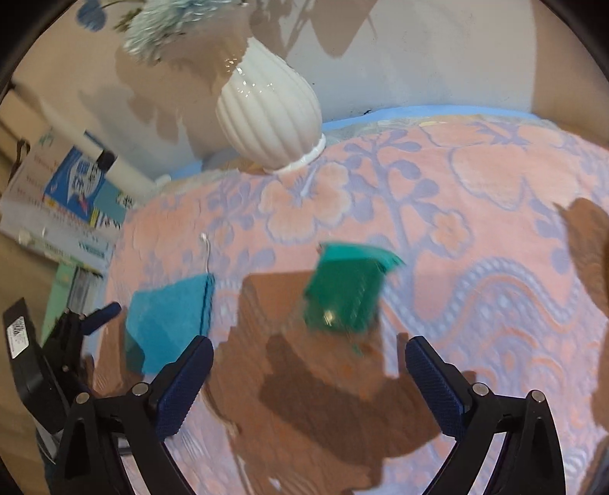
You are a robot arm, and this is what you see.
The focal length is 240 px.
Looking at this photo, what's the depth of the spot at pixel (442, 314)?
around 0.112 meters
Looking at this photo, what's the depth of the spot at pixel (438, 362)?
around 0.075 meters
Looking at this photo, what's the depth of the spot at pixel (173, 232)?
around 0.252 meters
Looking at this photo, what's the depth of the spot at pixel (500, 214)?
around 0.119 meters
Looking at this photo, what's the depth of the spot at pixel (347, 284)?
around 0.116 meters
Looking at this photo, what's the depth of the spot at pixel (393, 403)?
around 0.100 meters
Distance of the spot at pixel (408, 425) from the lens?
around 0.090 meters
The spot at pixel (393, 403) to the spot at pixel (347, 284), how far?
around 0.071 meters
